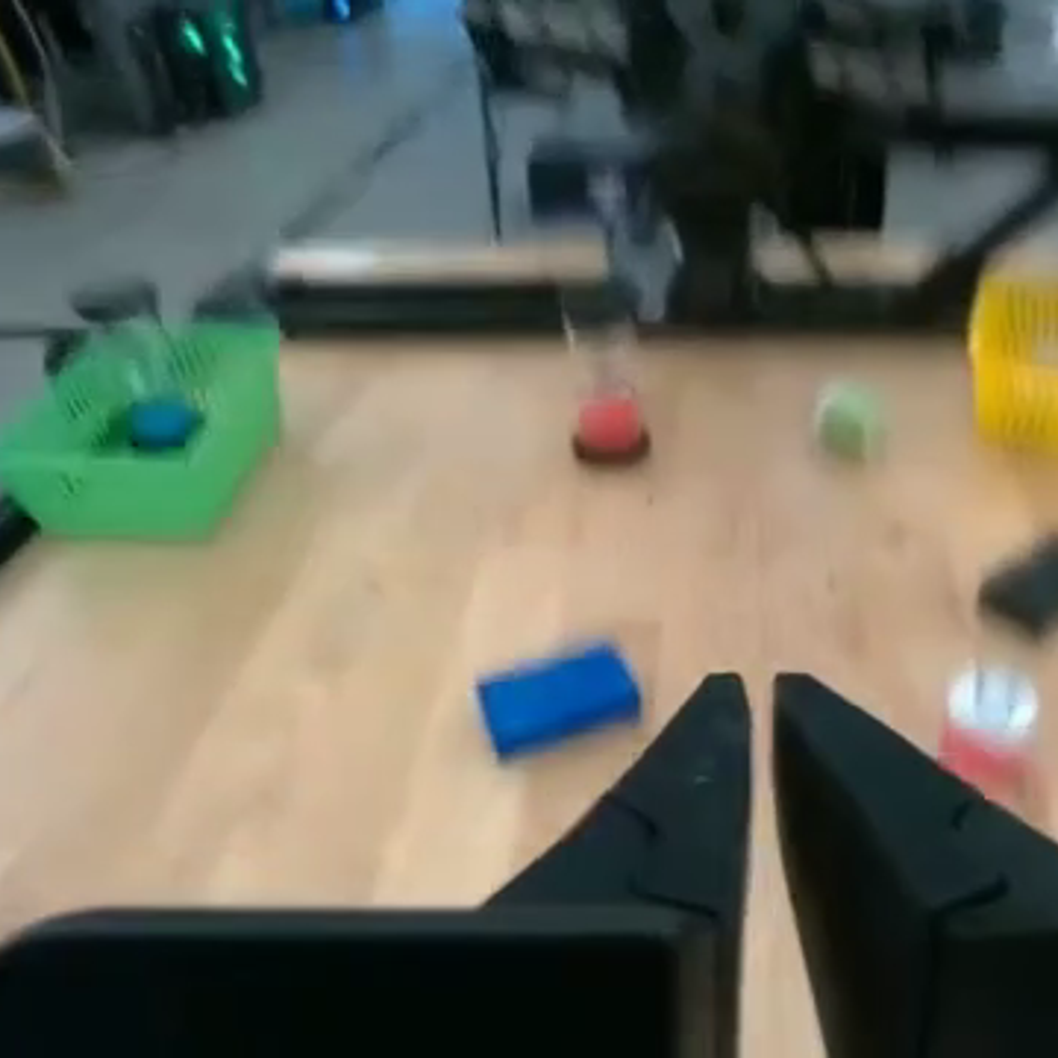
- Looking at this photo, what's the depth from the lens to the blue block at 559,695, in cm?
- 38.7 cm
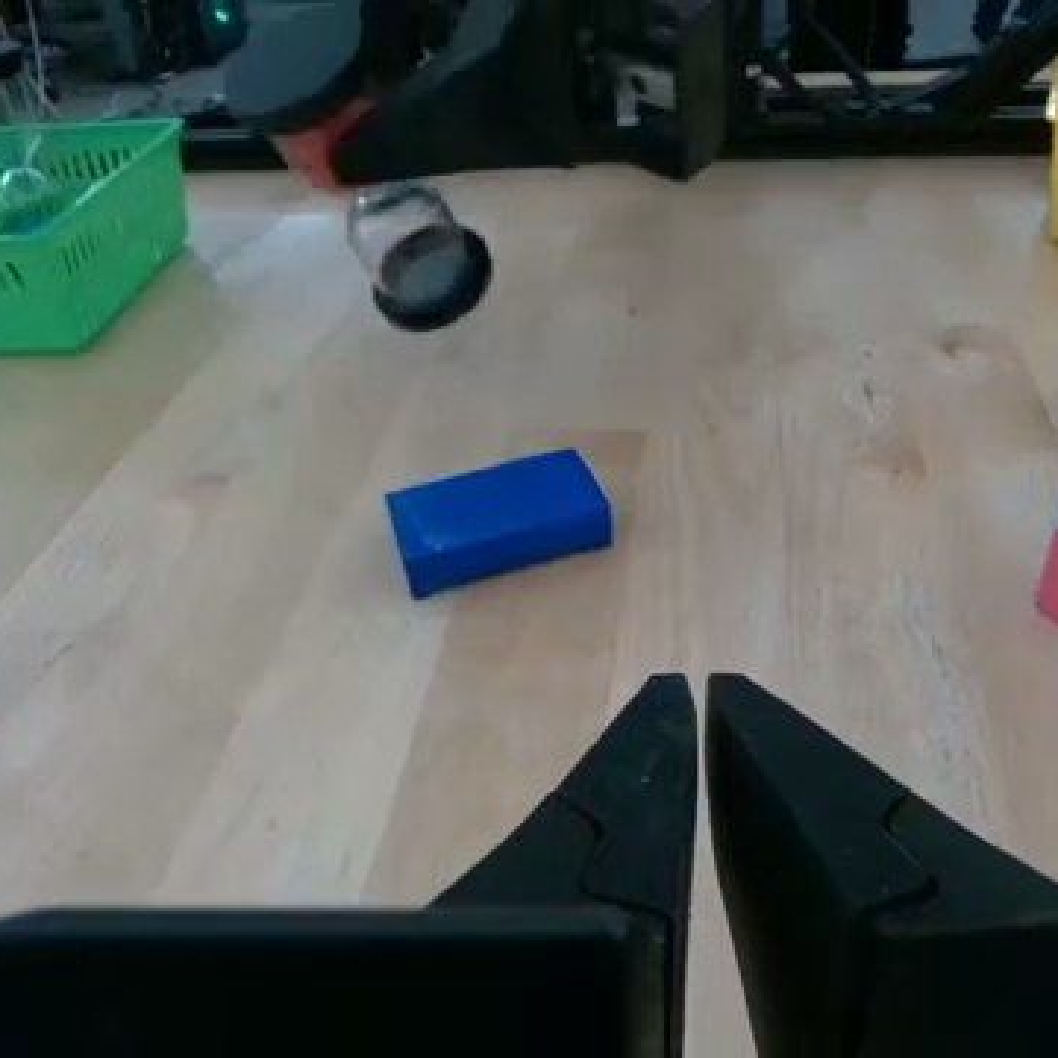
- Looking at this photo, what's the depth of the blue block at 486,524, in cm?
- 27.4 cm
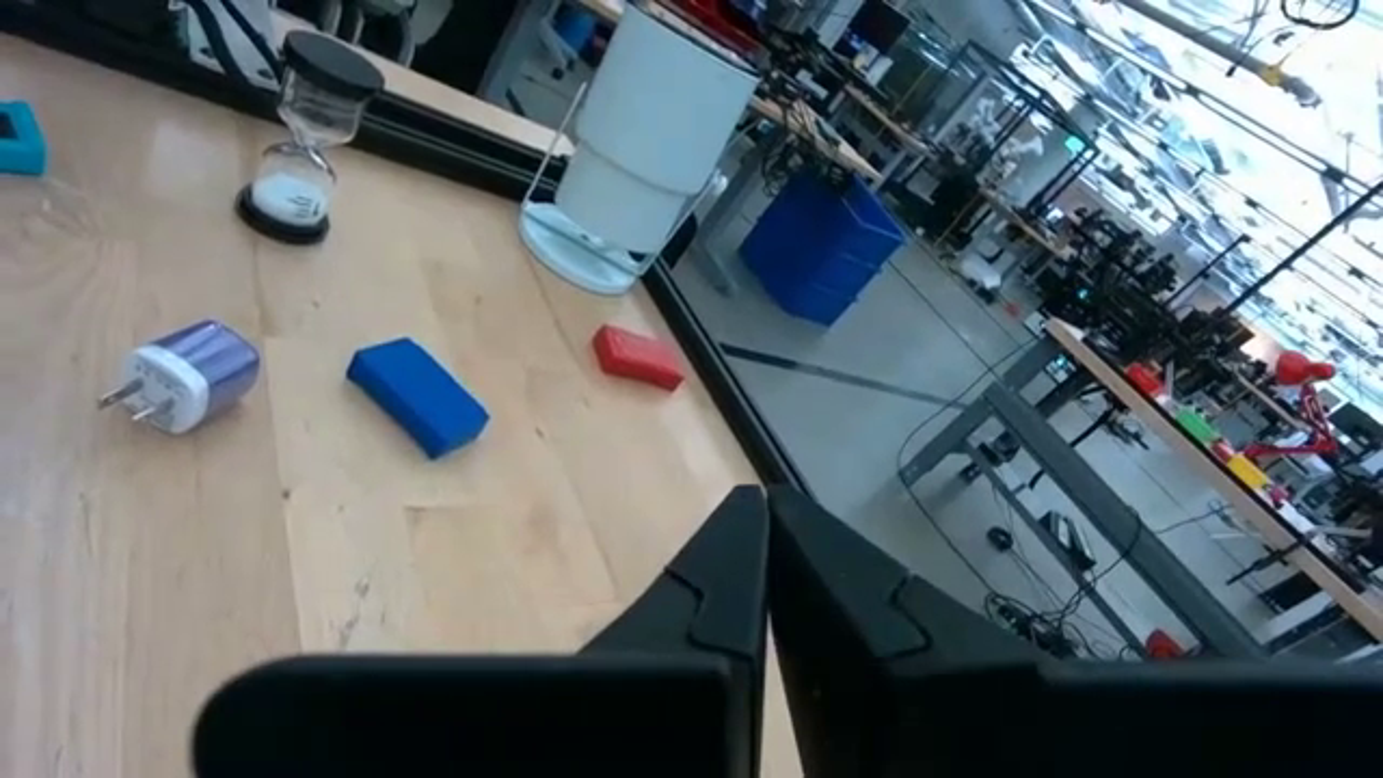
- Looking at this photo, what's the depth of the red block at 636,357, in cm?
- 48.0 cm
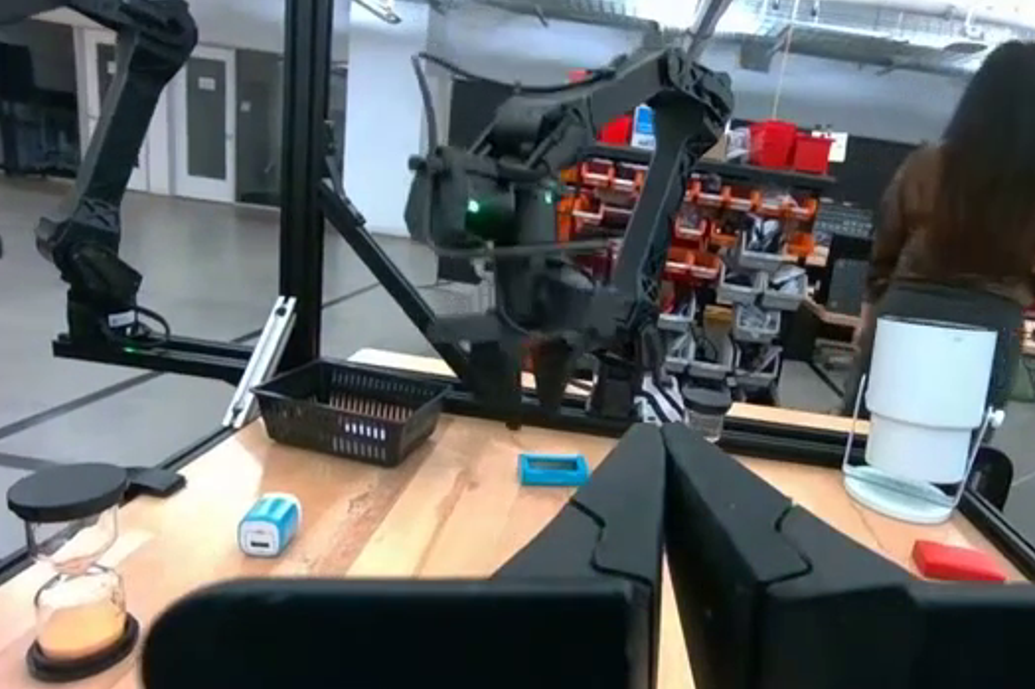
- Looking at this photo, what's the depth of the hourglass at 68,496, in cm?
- 30.9 cm
